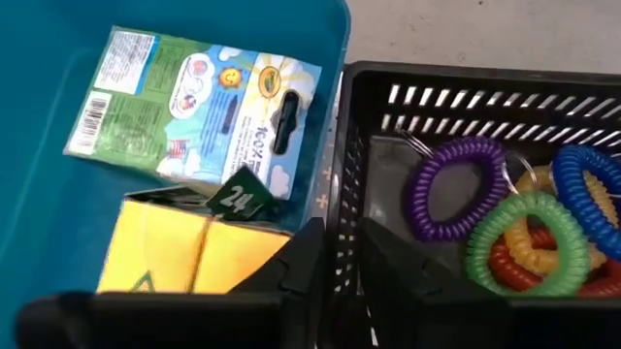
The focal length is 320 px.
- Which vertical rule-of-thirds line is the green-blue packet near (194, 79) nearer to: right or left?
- Left
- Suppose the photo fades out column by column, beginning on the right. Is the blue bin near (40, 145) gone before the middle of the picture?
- No
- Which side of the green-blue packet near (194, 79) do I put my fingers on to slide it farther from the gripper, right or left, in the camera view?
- Right
